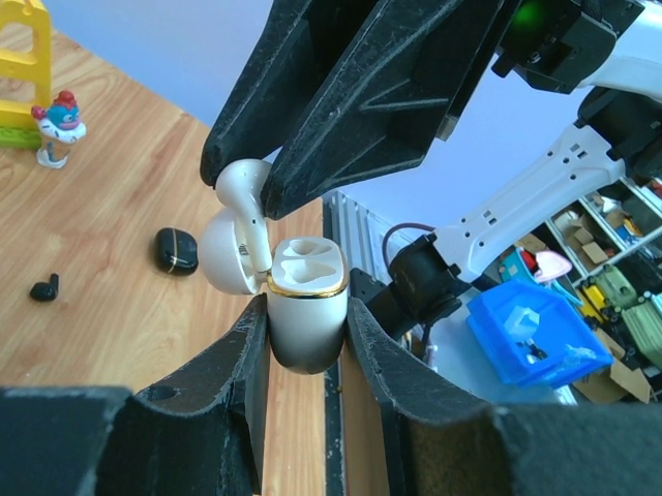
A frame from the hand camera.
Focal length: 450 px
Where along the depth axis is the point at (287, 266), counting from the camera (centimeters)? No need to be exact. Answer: From where the picture was taken, the point at (287, 266) is about 12 cm away.
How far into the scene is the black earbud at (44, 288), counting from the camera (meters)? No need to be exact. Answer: In camera coordinates, the black earbud at (44, 288) has a depth of 0.33 m.
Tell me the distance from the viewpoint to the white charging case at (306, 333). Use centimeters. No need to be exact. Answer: Relative to the camera, the white charging case at (306, 333) sits at a depth of 12 cm.
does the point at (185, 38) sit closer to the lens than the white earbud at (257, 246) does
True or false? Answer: False.
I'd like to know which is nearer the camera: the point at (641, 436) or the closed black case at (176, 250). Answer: In this photo, of the point at (641, 436) and the closed black case at (176, 250), the one closer to the camera is the point at (641, 436).
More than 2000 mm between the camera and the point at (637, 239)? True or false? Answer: True.
